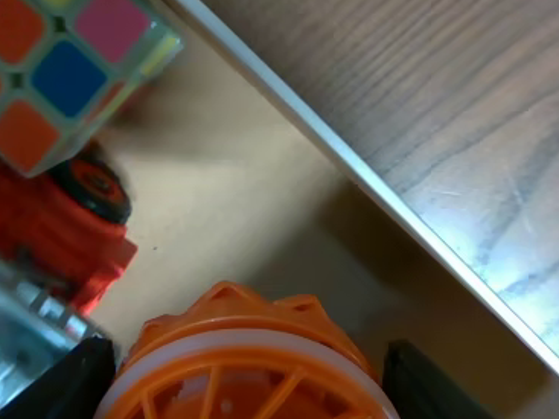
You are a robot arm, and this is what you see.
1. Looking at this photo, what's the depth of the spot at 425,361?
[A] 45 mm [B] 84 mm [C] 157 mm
[B] 84 mm
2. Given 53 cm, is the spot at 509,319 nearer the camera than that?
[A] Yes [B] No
[A] Yes
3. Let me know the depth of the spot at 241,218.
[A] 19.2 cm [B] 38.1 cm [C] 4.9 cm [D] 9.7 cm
[A] 19.2 cm
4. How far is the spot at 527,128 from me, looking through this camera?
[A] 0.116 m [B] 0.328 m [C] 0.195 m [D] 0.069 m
[C] 0.195 m
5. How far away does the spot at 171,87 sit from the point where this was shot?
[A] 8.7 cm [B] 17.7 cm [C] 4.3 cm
[B] 17.7 cm
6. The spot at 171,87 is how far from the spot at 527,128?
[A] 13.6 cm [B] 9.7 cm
[A] 13.6 cm
